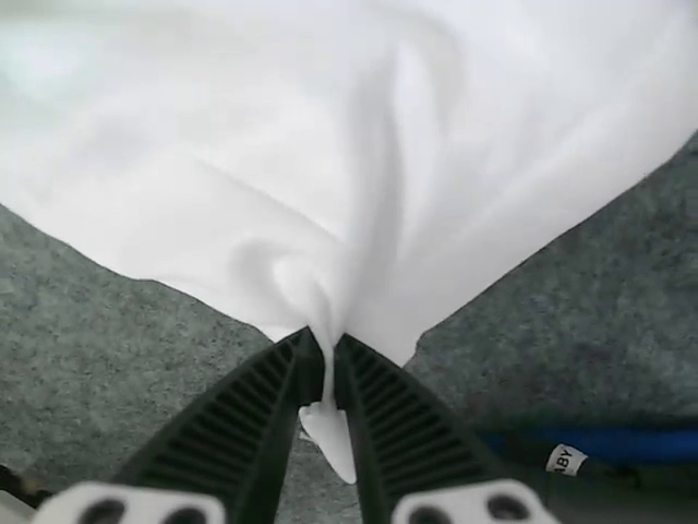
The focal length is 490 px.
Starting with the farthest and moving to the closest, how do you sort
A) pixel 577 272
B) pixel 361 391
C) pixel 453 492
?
1. pixel 577 272
2. pixel 361 391
3. pixel 453 492

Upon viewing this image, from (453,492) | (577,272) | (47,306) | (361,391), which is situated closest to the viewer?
(453,492)

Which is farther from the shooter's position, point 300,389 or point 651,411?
point 651,411

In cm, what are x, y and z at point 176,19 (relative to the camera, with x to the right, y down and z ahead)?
(-4.7, -6.2, 12.6)

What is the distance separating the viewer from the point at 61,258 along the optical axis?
6.61 inches

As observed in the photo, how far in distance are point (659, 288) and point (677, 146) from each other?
4.8 centimetres

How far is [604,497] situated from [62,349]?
0.197 m

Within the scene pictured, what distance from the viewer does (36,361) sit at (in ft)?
0.621

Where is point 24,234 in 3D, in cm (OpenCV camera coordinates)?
(-11.2, -0.9, 16.5)

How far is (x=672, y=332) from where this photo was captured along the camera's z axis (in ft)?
0.544

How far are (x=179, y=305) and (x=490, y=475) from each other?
0.127 meters

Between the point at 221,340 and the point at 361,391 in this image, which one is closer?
the point at 361,391

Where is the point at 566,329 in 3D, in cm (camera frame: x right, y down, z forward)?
(7.0, 2.3, 16.7)

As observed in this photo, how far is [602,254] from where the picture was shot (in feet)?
0.506

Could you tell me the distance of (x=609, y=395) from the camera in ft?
0.587

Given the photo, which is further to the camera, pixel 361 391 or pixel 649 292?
pixel 649 292

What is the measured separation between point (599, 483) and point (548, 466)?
1.6 centimetres

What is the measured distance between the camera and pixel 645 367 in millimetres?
172

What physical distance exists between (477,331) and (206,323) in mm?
96

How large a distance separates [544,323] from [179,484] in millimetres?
128

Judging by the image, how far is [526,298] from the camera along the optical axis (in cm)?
16.3

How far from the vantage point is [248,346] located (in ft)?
0.589

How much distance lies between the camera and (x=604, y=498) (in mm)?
158
